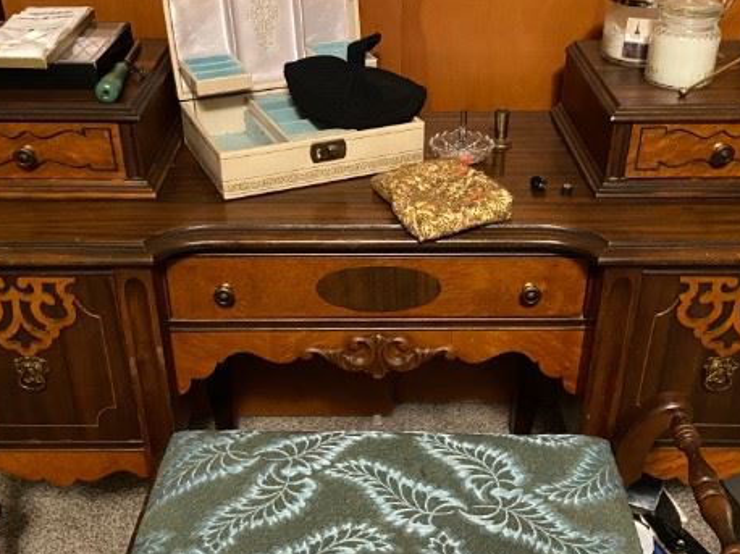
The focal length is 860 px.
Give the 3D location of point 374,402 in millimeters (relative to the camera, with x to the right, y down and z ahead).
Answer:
(9, 282, 1911)

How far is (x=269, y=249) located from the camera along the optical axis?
1167mm

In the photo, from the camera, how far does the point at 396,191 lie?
119 cm

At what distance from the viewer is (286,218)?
118 centimetres

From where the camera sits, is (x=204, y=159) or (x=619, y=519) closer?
(x=619, y=519)

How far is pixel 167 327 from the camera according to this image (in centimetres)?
124

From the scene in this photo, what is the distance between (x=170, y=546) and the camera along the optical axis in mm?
1034

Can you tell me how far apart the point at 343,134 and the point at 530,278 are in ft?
1.10

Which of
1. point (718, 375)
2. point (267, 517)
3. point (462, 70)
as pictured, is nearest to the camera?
point (267, 517)

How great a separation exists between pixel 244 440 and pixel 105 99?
0.52 m

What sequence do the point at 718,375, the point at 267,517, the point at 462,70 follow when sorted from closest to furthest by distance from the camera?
the point at 267,517
the point at 718,375
the point at 462,70

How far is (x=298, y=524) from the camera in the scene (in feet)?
3.44

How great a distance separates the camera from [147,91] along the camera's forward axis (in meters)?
1.27

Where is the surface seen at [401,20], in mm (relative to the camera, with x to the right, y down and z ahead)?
(55, -448, 1502)

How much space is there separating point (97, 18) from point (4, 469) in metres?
0.77

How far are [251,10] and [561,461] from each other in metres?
0.84

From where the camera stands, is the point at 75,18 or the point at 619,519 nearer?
the point at 619,519

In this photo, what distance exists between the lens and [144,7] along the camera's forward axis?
1479 millimetres

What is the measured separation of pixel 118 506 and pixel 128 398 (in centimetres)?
59

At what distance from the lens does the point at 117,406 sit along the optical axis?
128cm

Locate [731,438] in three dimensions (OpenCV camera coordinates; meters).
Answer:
(0.56, 0.25, 1.32)

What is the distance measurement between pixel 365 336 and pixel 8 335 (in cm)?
50

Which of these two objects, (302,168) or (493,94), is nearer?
(302,168)
